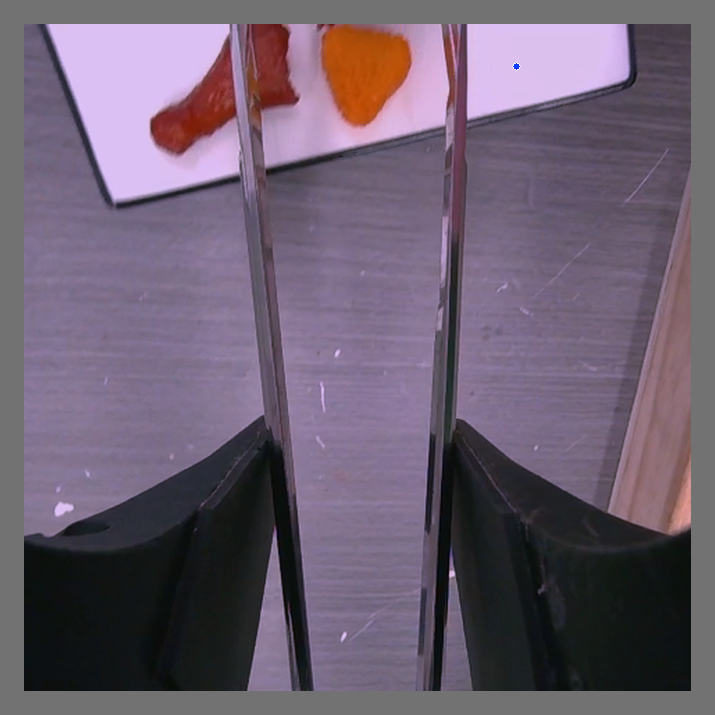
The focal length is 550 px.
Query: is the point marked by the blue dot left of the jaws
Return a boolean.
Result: False
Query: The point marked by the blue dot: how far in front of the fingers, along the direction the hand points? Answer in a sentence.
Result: I'd say 142 mm.
